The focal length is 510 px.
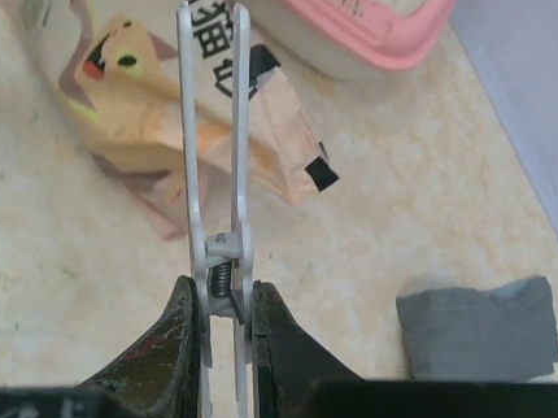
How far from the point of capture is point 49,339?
0.362m

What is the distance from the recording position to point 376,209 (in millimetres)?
541

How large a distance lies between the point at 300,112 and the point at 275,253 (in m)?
0.174

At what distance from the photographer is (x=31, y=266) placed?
36.8 centimetres

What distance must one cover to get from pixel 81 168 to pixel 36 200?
0.044 meters

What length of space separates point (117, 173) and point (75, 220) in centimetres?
4.9

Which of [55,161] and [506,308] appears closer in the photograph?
[55,161]

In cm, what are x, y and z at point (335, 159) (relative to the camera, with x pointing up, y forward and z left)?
(5.1, 53.1, -5.8)

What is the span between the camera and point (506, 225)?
0.634 m

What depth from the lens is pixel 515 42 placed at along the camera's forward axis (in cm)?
65.1

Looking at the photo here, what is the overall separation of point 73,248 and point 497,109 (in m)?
0.559

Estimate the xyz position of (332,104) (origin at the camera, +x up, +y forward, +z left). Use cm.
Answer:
(11.1, 54.7, -5.6)

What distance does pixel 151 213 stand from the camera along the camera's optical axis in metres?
0.422

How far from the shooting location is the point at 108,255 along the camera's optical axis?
0.397m

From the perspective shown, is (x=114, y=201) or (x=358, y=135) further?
(x=358, y=135)

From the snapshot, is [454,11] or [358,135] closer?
[358,135]

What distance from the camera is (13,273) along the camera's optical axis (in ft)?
1.185

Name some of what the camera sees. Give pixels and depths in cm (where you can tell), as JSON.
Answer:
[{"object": "clip", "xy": [240, 126]}, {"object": "litter box", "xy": [396, 47], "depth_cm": 47.7}]
